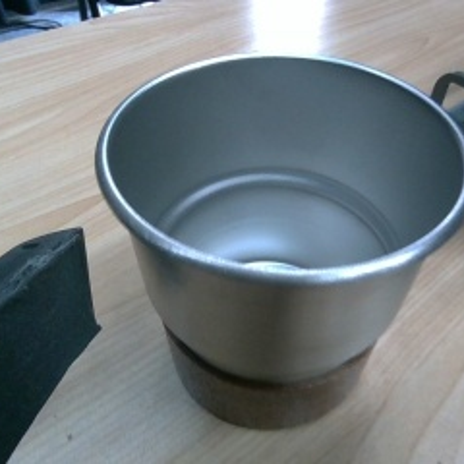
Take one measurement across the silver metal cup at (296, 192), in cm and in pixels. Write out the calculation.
Physical size: about 8.2 cm
Endpoints: (236, 56), (365, 348)
Apparent size = sqrt((365 - 236)^2 + (348 - 56)^2) = 319 px
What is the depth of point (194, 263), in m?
0.07
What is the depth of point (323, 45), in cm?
31.1
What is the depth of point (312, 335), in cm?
8.1
